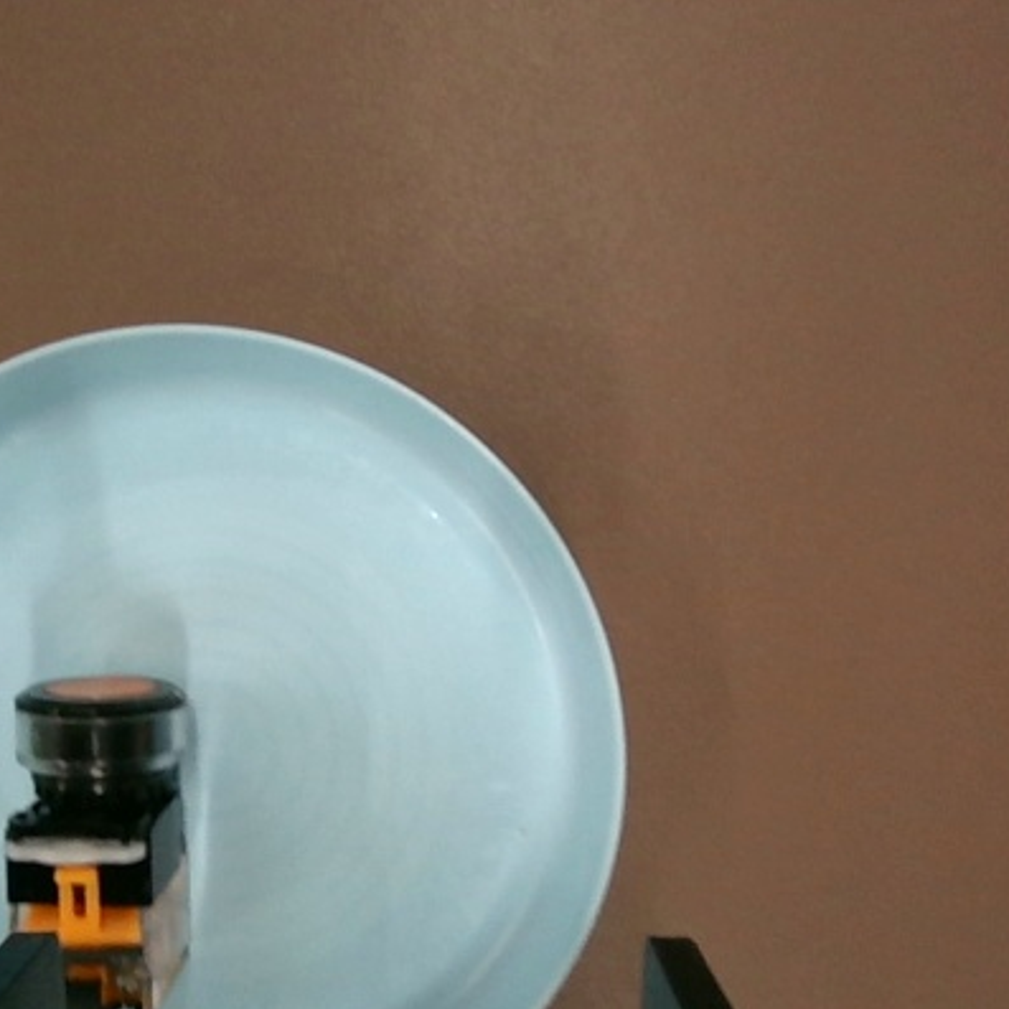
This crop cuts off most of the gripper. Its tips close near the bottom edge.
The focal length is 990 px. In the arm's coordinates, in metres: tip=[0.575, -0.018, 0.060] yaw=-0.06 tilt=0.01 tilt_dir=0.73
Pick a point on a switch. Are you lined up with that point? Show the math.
Switch: at (100, 814)
Spot straight below the gripper: (369, 864)
Offset right in the picture ≈ -0.051 m
Offset up in the picture ≈ 0.021 m
Picture right, in the arm's axes = (cos(yaw), sin(yaw)) = (cos(-0.06), sin(-0.06)) = (0.998, -0.060)
Picture up, in the arm's axes = (-sin(yaw), cos(yaw)) = (0.060, 0.998)
Move = offset right × picture right + offset up × picture up = -0.051 × (0.998, -0.060) + 0.021 × (0.060, 0.998) = (-0.050, 0.024) m
Target = tip + move = (0.575, -0.018) + (-0.050, 0.024) = (0.525, 0.006) m
Distance to move = √((-0.050)² + 0.024²) = 0.055 m
Lined up (within 0.02 m)? 0.055 ≥ 0.02, so no
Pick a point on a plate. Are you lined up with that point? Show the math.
Plate: at (354, 634)
Spot straight below the gripper: (369, 864)
Offset right in the picture ≈ -0.002 m
Offset up in the picture ≈ 0.053 m
Picture right, in the arm's axes = (cos(yaw), sin(yaw)) = (cos(-0.06), sin(-0.06)) = (0.998, -0.060)
Picture up, in the arm's axes = (-sin(yaw), cos(yaw)) = (0.060, 0.998)
Move = offset right × picture right + offset up × picture up = -0.002 × (0.998, -0.060) + 0.053 × (0.060, 0.998) = (0.001, 0.053) m
Target = tip + move = (0.575, -0.018) + (0.001, 0.053) = (0.576, 0.035) m
Distance to move = √(0.001² + 0.053²) = 0.053 m
Lined up (within 0.02 m)? 0.053 ≥ 0.02, so no
